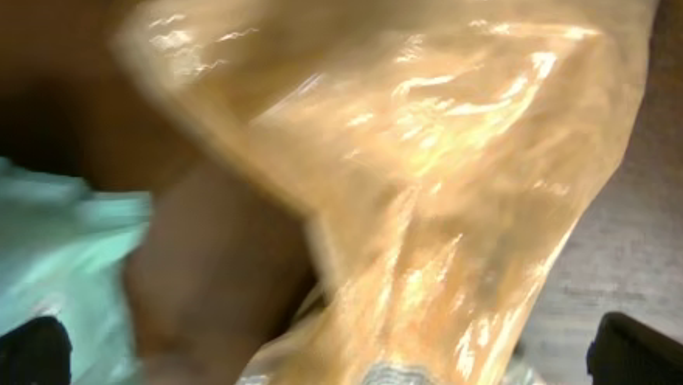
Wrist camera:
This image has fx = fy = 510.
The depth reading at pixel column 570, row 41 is 125 millimeters.
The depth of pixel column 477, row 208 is 148 millimeters.
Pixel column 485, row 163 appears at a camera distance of 142 millimeters.
